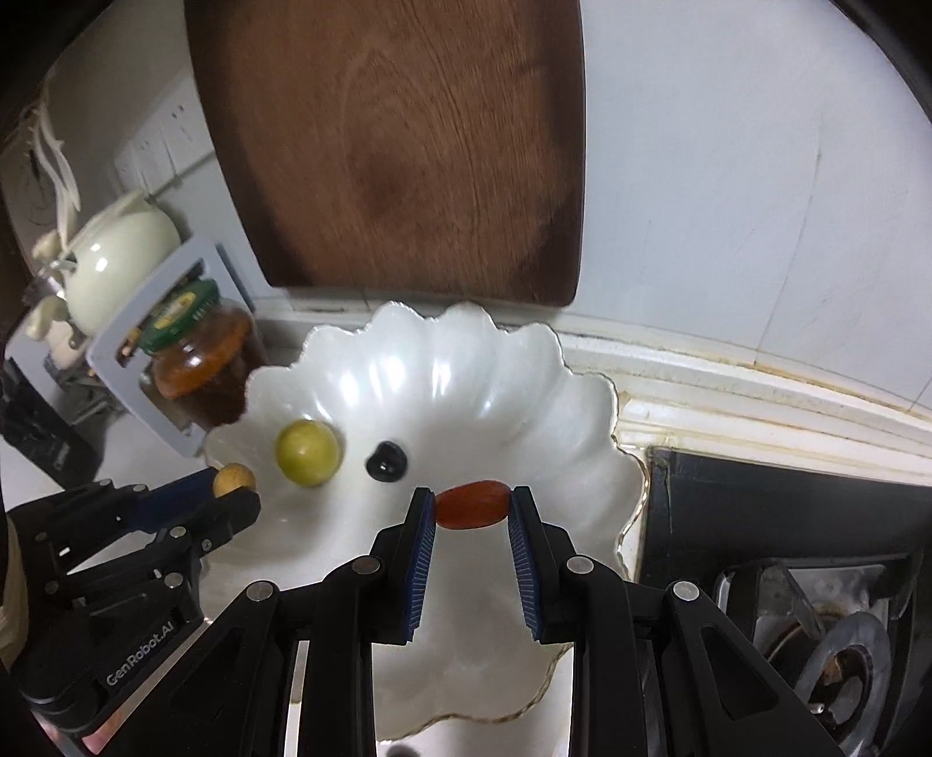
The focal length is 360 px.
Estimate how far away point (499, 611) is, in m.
0.180
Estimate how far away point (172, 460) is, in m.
0.299
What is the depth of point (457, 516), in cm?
11.8
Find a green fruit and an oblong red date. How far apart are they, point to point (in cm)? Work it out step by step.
Green fruit: pixel (307, 446), depth ≈ 22.9 cm
Oblong red date: pixel (473, 504), depth ≈ 11.8 cm
Gap across the image ≈ 11.4 cm
Depth gap = 22.9 − 11.8 = 11.1 cm
Straight-line distance = √(gap across the image² + depth gap²) = √(11.4² + 11.1²) = 15.9 cm
